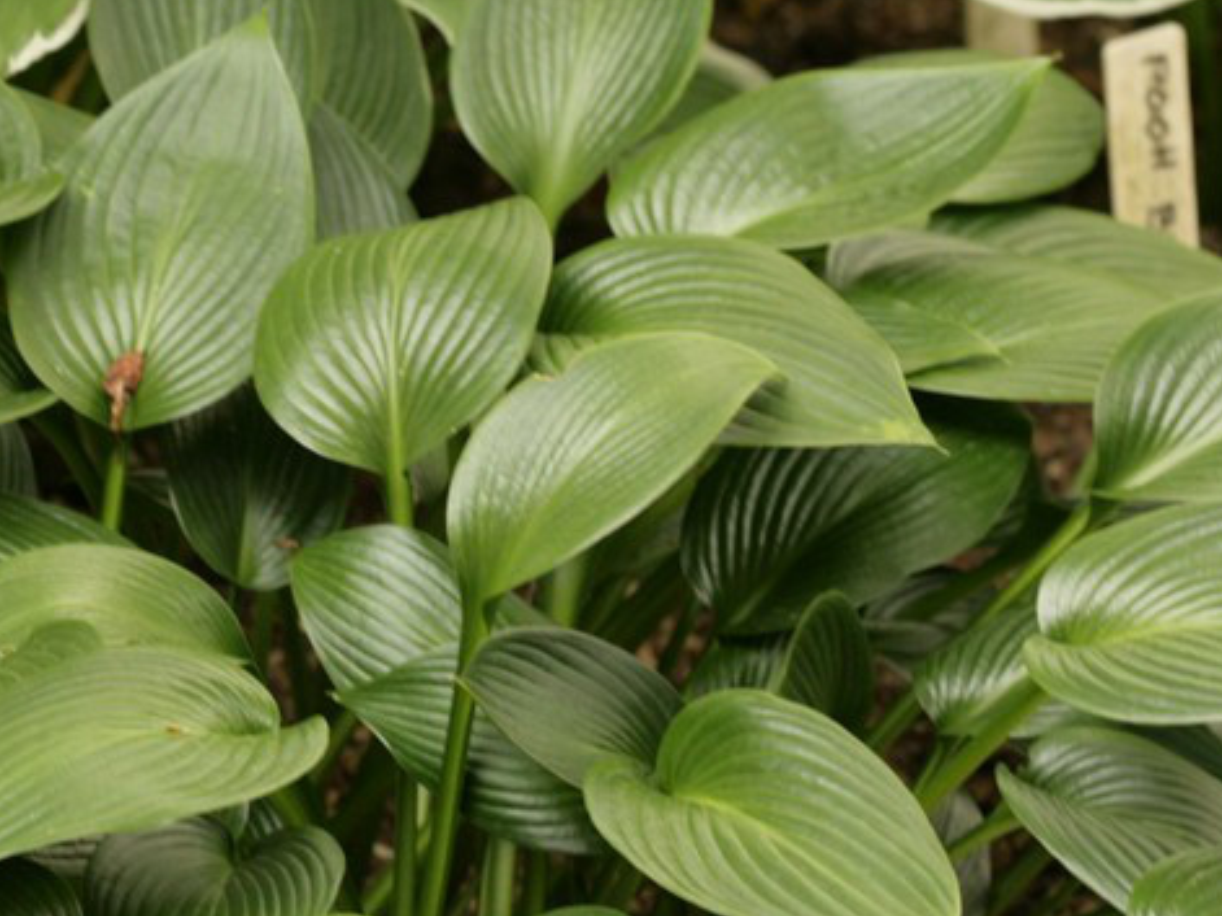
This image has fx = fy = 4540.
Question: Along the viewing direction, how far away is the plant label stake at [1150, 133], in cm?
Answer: Around 148.7 cm.

